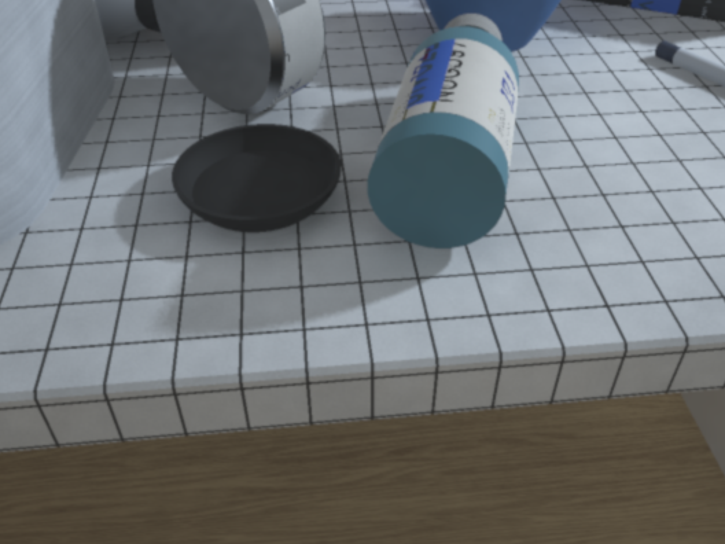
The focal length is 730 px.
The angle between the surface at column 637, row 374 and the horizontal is 90°.
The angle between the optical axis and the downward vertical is 48°.
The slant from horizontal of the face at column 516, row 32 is 63°.
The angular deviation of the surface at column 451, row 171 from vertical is 0°.
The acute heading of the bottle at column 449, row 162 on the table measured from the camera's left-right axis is 78°.
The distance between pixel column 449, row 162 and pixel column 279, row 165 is 9.3 centimeters.
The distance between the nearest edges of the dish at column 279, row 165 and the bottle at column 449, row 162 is 1.8 centimeters.
